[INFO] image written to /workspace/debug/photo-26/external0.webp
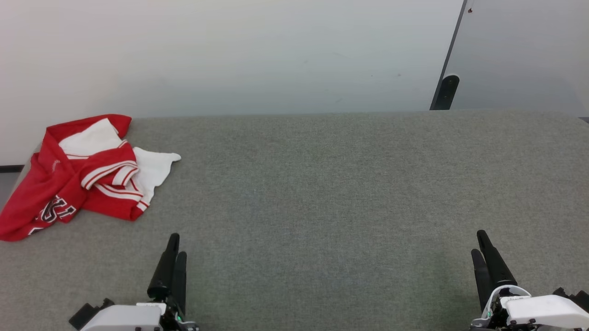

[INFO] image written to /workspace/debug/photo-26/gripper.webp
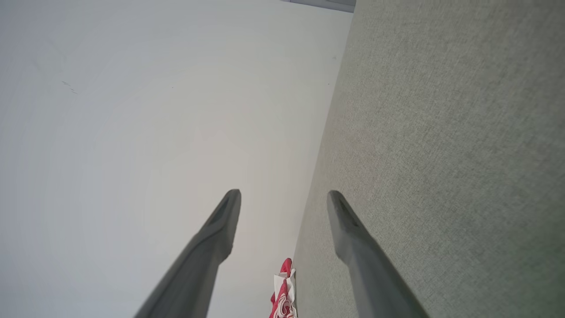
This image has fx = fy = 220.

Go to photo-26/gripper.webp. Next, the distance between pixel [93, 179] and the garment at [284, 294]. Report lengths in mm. 713 millimetres
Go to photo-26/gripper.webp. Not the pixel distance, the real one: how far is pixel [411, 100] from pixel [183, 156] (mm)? 655 millimetres
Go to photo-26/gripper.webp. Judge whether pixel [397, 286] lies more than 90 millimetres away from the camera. No
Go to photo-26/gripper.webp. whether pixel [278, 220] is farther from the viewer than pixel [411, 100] Yes
